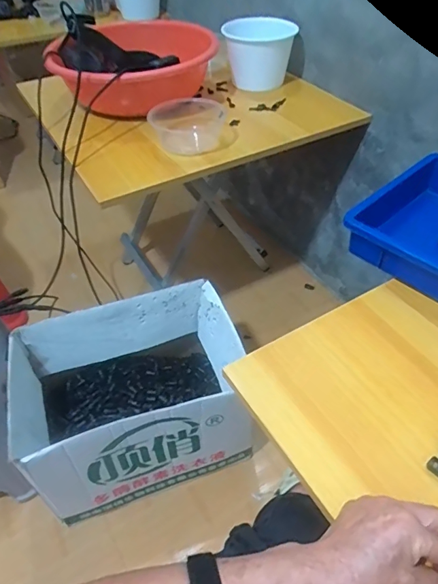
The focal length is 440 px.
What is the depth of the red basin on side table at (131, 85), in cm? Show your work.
Endpoints: (43, 56), (219, 45)
True size ≈ 36.5 cm
Apparent size = √((219 - 43)² + (56 - 45)²) = 176 px
Depth = focal length · true size / apparent size = 440 · 36.5 / 176 = 91.2 cm
